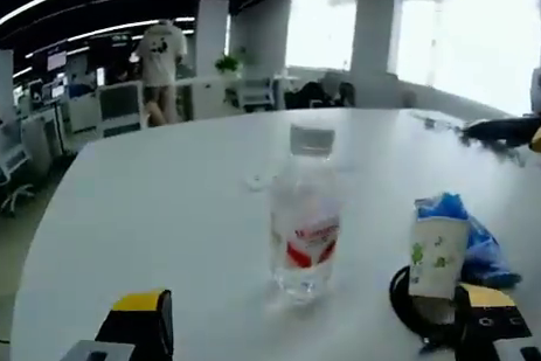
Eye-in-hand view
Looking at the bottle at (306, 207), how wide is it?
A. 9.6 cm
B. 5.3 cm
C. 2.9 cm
B. 5.3 cm
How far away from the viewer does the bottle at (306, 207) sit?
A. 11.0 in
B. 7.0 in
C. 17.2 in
B. 7.0 in
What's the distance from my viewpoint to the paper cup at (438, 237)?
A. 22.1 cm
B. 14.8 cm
A. 22.1 cm
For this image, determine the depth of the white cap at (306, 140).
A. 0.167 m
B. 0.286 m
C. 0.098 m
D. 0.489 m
A. 0.167 m
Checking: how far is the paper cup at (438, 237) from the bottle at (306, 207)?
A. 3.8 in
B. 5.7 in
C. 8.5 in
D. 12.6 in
B. 5.7 in
